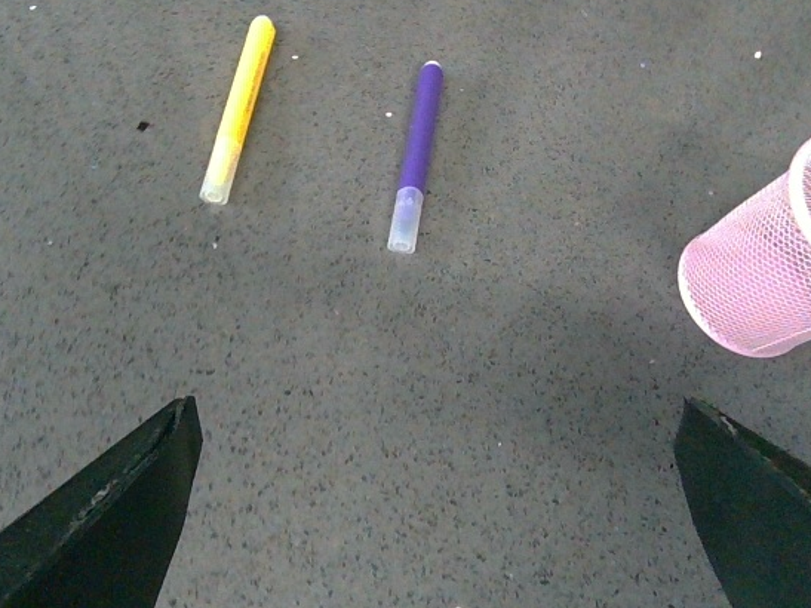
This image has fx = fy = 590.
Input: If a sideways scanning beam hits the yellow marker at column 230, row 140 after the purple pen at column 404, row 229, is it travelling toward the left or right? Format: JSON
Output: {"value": "left"}
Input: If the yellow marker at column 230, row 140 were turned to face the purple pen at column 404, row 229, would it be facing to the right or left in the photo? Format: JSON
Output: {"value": "right"}
